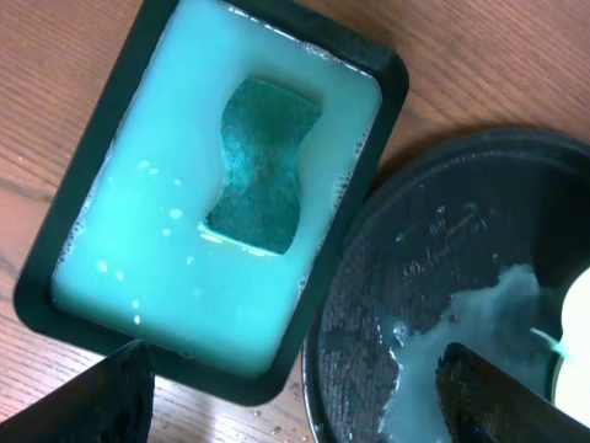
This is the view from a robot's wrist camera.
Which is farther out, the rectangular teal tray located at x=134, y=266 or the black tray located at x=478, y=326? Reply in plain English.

That's the black tray.

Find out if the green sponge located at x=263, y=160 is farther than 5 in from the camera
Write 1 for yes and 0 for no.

1

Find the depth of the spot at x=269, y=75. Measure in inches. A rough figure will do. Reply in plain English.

Maybe 12 in.

